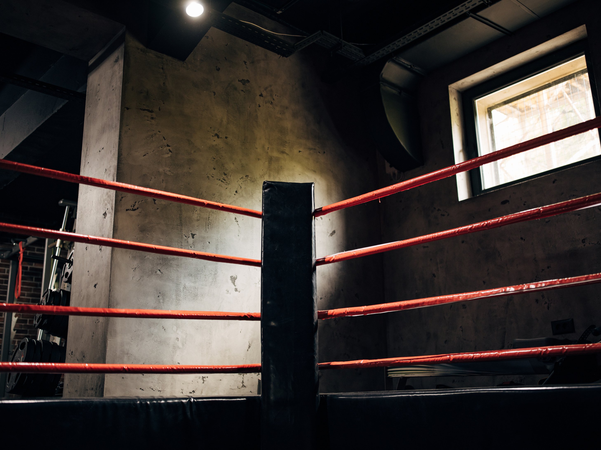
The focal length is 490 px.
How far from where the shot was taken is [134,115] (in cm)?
302

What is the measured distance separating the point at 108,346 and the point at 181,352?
43cm

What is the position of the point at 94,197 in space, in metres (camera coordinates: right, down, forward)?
(-1.26, -0.17, 3.02)

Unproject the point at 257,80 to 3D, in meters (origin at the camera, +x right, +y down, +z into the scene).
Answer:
(-0.33, -1.10, 3.75)

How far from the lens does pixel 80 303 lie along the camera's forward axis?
9.53 feet

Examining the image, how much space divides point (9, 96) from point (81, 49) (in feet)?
5.49

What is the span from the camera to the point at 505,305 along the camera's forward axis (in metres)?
3.42

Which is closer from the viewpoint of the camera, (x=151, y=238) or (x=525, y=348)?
(x=525, y=348)

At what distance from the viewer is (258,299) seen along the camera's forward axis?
11.0 feet

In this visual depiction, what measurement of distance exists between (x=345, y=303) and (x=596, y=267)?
1.74m

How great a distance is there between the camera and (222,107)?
347 centimetres

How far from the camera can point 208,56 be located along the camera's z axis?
3.49m

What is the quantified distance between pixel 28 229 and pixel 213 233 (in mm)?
1785

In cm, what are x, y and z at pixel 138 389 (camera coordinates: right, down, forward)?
(-87, 88, 264)

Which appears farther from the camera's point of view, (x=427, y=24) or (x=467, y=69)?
(x=467, y=69)

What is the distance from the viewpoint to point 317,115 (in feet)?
13.5

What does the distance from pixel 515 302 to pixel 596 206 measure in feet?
2.65

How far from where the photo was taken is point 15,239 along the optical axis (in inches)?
244

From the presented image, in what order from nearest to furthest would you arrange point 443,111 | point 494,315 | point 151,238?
point 151,238
point 494,315
point 443,111

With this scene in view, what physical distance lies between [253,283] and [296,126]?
4.49ft

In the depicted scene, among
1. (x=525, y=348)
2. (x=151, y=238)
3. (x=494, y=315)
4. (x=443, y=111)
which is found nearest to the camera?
(x=525, y=348)

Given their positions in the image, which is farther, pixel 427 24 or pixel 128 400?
pixel 427 24

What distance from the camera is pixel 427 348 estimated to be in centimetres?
378
